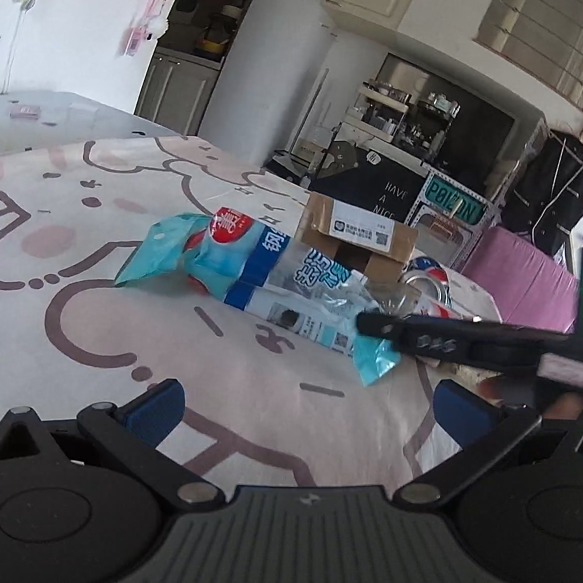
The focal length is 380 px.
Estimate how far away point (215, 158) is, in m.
0.704
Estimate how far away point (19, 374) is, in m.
0.173
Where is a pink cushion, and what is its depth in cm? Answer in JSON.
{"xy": [532, 289], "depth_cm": 181.9}
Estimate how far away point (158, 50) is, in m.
2.084
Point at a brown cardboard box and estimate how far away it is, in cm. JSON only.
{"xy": [339, 239], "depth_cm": 41.0}
